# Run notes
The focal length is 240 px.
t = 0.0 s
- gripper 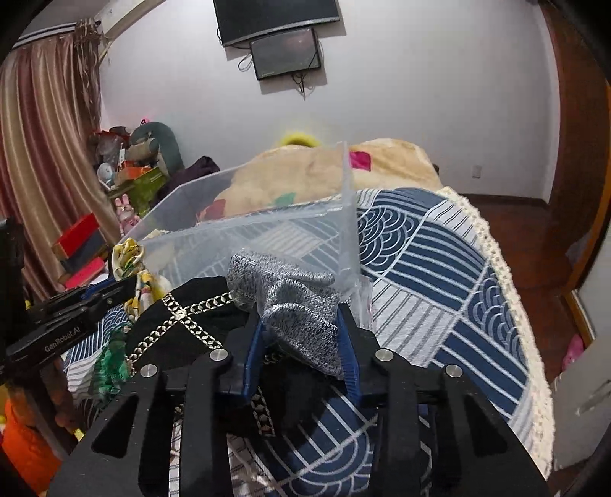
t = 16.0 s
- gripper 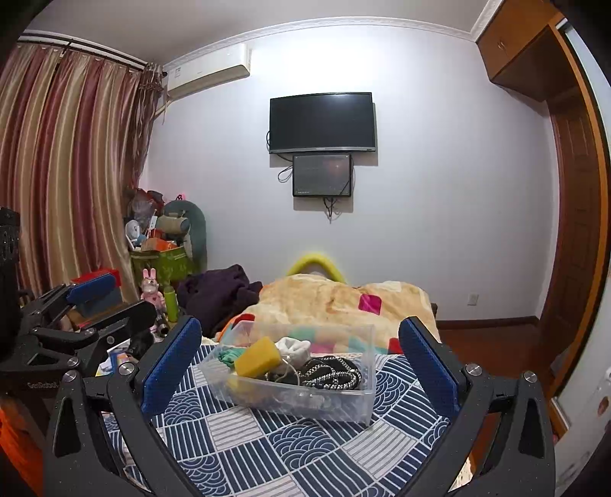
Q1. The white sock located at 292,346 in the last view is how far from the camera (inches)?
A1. 14.0

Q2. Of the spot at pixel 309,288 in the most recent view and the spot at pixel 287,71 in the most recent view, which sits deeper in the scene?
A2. spot at pixel 287,71 in the most recent view

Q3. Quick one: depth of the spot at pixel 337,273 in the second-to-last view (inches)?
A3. 6.8

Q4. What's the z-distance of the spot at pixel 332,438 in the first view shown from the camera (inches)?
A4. 3.9

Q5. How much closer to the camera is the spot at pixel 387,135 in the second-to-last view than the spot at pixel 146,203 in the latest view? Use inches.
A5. 16.9

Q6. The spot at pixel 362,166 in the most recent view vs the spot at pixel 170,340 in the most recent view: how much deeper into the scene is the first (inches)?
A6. 54.3

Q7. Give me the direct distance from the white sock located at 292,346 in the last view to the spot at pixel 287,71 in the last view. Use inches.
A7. 73.9

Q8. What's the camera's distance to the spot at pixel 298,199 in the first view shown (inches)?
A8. 12.4

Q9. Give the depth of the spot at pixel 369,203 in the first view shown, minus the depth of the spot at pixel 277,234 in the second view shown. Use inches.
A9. -57.3

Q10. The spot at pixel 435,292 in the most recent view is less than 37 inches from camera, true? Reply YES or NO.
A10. NO

